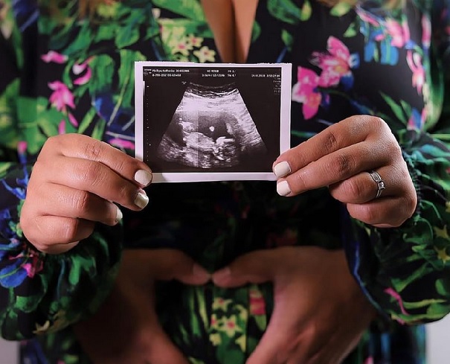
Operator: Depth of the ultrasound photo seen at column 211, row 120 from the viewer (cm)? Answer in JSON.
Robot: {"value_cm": 55.2}
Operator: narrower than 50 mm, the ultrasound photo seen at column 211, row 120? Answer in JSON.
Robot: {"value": false}
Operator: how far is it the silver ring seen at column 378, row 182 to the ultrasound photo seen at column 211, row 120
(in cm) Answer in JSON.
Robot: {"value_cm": 12.4}
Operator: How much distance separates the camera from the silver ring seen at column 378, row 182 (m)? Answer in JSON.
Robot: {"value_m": 0.537}
